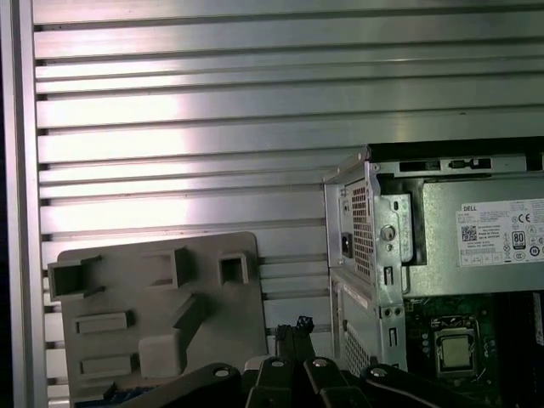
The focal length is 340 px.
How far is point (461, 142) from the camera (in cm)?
21.2
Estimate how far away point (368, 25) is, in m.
0.386
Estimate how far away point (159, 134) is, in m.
0.378
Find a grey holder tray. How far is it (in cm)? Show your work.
Pixel: (155, 310)
Endpoints: (63, 327), (262, 305)
Apparent span = sqrt((262 - 63)^2 + (327 - 305)^2) = 200 px
True span: about 21.8 cm
Depth = focal length * true span / apparent span = 340 * 21.8 / 200 = 37.1 cm
